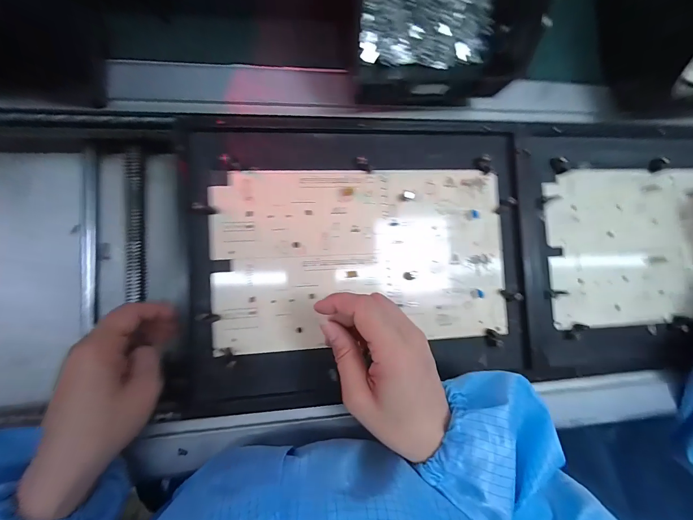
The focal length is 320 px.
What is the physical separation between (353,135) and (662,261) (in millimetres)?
373

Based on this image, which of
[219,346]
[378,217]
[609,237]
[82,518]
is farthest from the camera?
[609,237]

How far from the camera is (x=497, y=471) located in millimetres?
202

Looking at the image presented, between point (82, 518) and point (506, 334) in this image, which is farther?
point (506, 334)

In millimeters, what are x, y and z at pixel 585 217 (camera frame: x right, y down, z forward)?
(265, -47, 358)

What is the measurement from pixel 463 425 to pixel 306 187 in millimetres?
239

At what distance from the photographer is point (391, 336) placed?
0.216 m

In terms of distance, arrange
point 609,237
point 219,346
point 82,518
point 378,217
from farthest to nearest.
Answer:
point 609,237 → point 378,217 → point 219,346 → point 82,518

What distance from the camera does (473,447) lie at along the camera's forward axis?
0.678 feet

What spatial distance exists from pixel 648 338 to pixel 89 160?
64.5 centimetres

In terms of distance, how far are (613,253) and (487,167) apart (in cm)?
17.6

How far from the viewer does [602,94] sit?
35.8 cm

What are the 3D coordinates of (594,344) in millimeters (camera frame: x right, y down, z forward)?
(271, 92, 352)

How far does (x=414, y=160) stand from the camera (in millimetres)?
330

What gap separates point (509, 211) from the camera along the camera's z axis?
0.342 meters

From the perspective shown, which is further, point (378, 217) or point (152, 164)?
point (152, 164)

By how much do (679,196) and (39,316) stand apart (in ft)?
2.554

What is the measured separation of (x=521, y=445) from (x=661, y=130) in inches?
14.99

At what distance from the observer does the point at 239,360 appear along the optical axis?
29.5 cm

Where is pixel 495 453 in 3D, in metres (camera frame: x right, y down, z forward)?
(0.096, 0.124, 0.207)

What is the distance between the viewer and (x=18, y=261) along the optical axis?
0.370 metres

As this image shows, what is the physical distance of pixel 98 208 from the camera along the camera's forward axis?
354 mm

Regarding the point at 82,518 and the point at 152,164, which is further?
the point at 152,164
